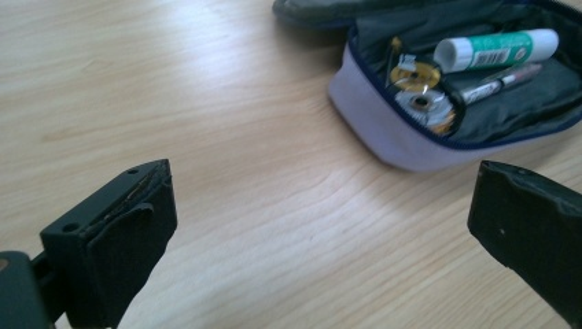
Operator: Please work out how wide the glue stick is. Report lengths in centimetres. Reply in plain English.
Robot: From the image, the width of the glue stick is estimated at 2.4 centimeters.
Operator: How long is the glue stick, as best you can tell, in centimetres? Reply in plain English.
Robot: In the real world, the longest dimension of the glue stick is about 10.0 centimeters.
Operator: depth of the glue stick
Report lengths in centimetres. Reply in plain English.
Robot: By my estimate, the glue stick is 22.7 centimeters from the camera.
